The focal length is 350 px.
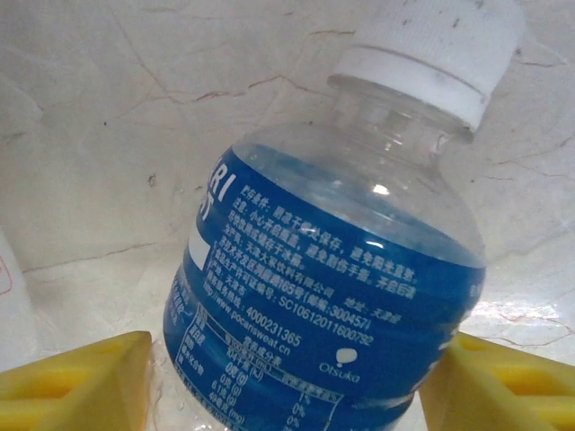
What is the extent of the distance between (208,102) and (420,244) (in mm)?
80

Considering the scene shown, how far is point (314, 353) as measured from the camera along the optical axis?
62mm

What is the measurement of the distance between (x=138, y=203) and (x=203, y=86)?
0.05m

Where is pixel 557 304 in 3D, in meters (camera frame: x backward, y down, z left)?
(-0.115, 0.029, -0.091)

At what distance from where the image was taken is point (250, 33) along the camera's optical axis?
4.16 inches

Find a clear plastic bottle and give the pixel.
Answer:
[332,297]

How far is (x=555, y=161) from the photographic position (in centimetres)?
10.5

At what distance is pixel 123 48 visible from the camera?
11.1 cm

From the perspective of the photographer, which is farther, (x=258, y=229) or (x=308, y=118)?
(x=308, y=118)

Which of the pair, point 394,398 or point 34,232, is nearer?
point 394,398

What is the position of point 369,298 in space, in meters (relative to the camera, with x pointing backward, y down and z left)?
(-0.060, 0.014, -0.015)

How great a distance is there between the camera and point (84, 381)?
0.07 metres

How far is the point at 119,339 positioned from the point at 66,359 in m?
0.01

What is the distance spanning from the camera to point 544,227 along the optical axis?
4.32 inches

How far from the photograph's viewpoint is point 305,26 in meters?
0.10

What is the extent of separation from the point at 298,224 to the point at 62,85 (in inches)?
4.08

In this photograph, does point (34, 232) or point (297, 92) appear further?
point (34, 232)

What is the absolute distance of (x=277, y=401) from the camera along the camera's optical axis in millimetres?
64
